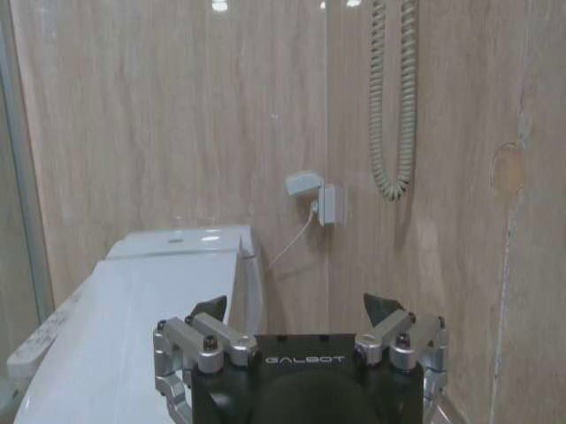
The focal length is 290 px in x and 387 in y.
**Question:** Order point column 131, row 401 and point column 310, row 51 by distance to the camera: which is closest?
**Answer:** Point column 131, row 401.

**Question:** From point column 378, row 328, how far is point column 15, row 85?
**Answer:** 1325 mm.

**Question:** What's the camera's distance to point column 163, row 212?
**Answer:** 1056 mm.

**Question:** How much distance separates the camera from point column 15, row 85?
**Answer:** 971 mm.

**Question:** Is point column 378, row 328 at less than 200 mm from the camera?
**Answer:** Yes.

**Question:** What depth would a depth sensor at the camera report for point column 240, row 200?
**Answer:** 1060 mm.

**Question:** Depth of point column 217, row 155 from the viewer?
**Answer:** 1033 mm.

